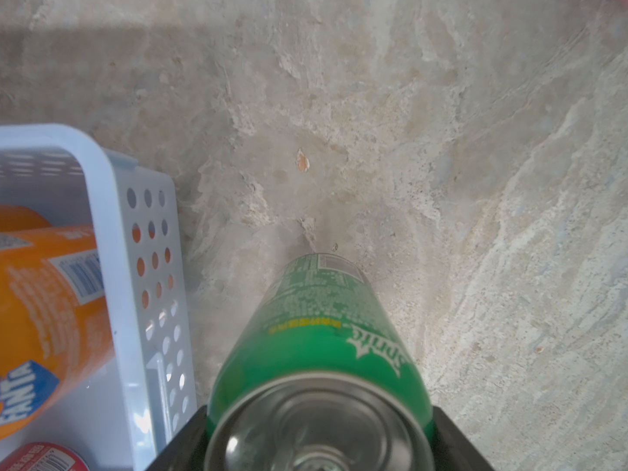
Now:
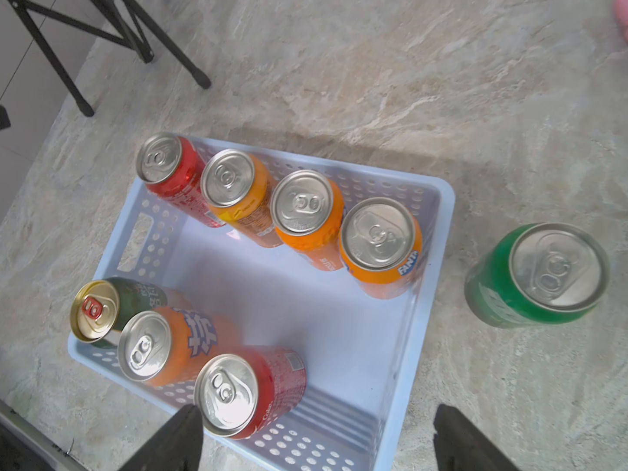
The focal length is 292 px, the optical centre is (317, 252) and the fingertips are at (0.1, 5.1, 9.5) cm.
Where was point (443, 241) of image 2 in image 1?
[125, 285]
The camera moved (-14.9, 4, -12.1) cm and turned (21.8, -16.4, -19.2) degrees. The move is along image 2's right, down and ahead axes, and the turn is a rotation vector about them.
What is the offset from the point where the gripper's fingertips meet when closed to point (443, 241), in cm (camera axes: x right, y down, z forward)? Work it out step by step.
Same point in image 1: (125, 285)
Lens distortion: small
Without the rotation = (125, 285) rotated by (-21.8, 16.4, 19.2) degrees = (200, 342)
Shift in x = 200 - 443 = -243 px
Pixels from centre = 200 - 317 = -117 px
Depth = (focal length * move right - pixels from centre * move ahead) / shift = (292 * (-14.9) - (-117) * (-12.1)) / (-243) = (-4350.8 - 1415.7) / (-243) = -5766.5 / (-243) = 23.7 cm
Right of the camera = (x - centre x) * depth / focal length = (443 - 317) * 23.7 / 292 = 10.2 cm
Down from the camera = (y - centre y) * depth / focal length = (241 - 252) * 23.7 / 292 = -0.9 cm
Offset = (right, down, depth) - fingertips = (10.2, -0.9, 23.7) - (0.1, 5.1, 9.5) = (10.1, -6.0, 14.2) cm
If I closed now, would that point be between the fingertips? no
